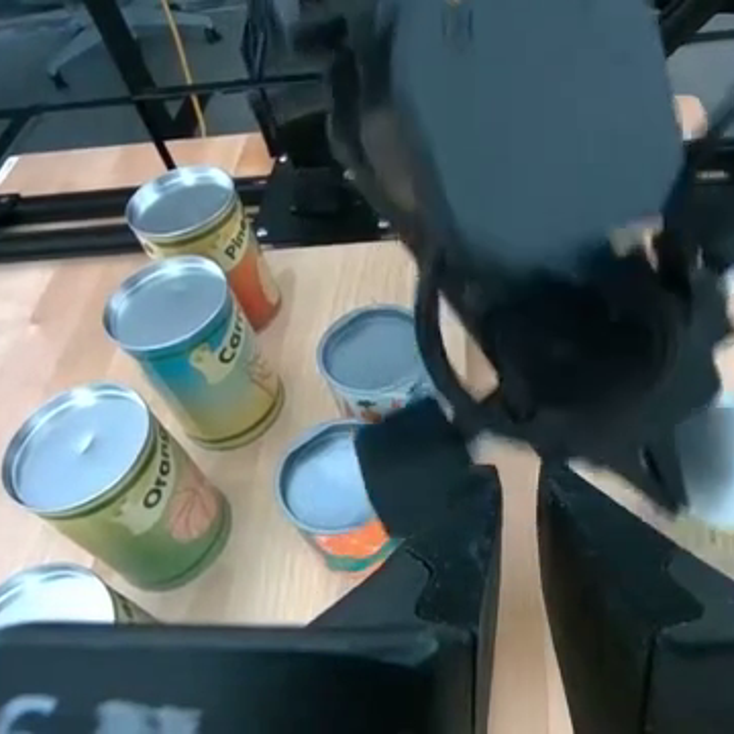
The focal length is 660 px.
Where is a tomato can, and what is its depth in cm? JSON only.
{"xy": [186, 215], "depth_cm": 39.8}
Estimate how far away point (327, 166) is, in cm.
55.3
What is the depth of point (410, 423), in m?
0.245
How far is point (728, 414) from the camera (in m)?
0.306
